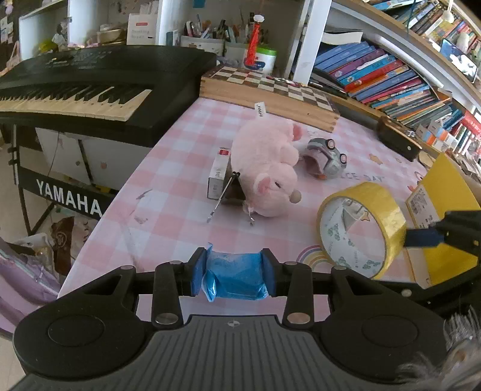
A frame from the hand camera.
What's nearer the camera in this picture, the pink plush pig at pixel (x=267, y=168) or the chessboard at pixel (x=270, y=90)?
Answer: the pink plush pig
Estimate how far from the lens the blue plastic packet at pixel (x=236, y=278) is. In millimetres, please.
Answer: 115 millimetres
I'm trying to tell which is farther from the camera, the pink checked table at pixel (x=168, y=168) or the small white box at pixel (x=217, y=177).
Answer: the pink checked table
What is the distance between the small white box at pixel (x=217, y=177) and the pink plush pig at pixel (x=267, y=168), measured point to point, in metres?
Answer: 0.049 metres
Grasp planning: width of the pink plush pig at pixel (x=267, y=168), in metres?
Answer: 0.065 metres
